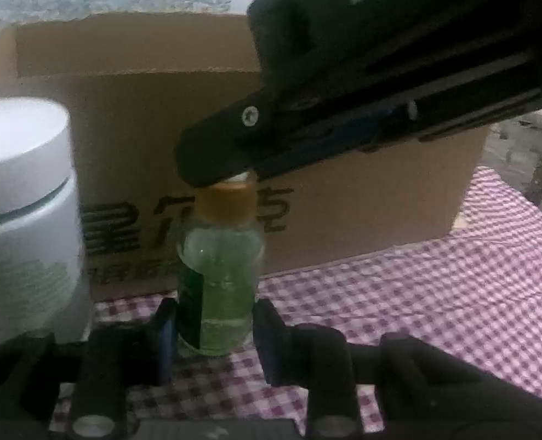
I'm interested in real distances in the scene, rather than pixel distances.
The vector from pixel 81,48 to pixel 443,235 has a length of 31.9 centimeters.
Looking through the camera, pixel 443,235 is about 27.4 centimeters away.
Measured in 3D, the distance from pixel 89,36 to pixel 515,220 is 39.8 centimeters.
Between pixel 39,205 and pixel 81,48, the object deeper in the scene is pixel 81,48.
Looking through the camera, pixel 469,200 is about 33.0 centimeters away.
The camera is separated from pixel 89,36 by 29.2 centimeters.
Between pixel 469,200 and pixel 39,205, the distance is 33.4 centimeters.
